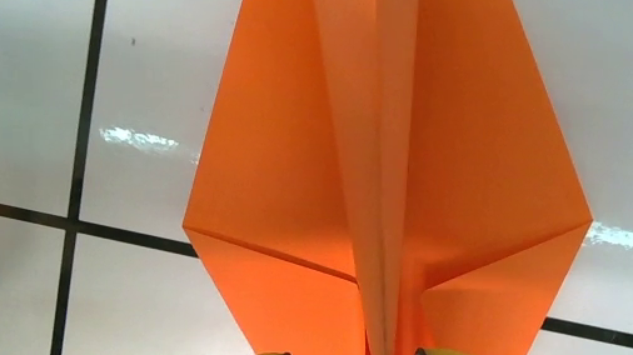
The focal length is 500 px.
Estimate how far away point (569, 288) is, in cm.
13.9
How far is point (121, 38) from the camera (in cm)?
14.6
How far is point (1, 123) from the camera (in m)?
0.15
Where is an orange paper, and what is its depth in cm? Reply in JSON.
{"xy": [388, 206], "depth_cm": 12.5}
